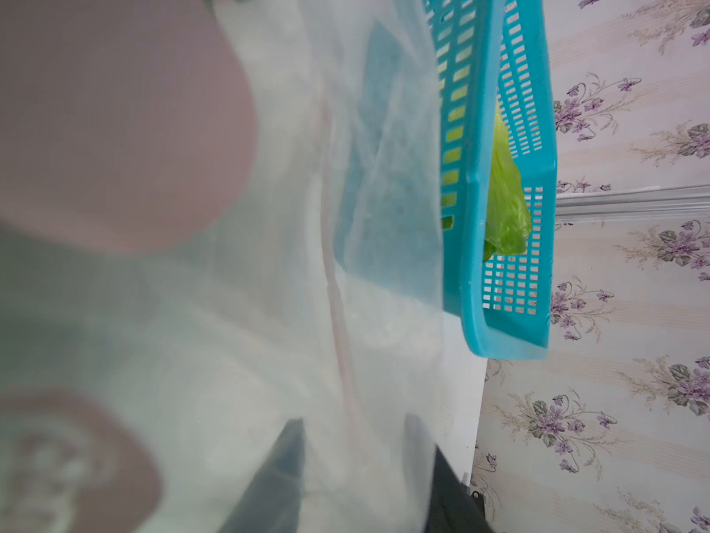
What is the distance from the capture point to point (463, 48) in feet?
0.427

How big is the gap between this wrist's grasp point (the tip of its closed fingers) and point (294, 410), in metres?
0.099

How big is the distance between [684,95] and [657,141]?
8.1cm

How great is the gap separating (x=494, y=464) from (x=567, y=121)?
23.49 inches

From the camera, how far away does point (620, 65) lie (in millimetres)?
427

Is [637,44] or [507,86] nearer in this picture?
[507,86]

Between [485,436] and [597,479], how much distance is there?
0.171 meters

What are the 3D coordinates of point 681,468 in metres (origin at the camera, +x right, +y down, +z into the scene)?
(0.483, 0.278, 0.442)

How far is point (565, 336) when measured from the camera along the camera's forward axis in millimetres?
583

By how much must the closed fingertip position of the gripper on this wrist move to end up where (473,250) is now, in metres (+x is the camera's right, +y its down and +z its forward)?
(0.044, -0.055, 0.016)

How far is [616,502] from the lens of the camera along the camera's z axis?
461 millimetres

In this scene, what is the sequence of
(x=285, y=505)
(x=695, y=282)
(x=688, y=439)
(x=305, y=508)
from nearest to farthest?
(x=285, y=505), (x=305, y=508), (x=688, y=439), (x=695, y=282)

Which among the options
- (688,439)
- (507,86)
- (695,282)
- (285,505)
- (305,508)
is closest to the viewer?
(285,505)

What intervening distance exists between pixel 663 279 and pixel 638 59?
0.357 m

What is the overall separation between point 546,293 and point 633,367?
0.965ft

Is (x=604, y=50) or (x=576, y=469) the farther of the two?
(x=576, y=469)

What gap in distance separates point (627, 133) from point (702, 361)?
366mm

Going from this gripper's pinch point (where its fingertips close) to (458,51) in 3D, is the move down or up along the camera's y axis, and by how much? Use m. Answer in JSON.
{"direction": "up", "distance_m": 0.140}

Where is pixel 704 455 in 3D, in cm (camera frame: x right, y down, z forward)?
(50.9, 25.7, 43.6)

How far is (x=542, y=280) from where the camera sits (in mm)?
390

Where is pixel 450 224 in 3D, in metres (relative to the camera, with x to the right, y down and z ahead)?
(0.041, -0.017, 0.127)

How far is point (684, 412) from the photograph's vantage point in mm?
462

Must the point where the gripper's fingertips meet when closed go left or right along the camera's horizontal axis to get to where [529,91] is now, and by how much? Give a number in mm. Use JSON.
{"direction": "right", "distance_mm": 178}

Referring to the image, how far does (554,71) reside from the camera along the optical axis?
0.459m

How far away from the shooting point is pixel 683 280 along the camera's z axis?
524 mm

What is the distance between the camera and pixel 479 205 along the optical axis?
4.48 inches

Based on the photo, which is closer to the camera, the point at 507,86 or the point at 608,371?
the point at 507,86
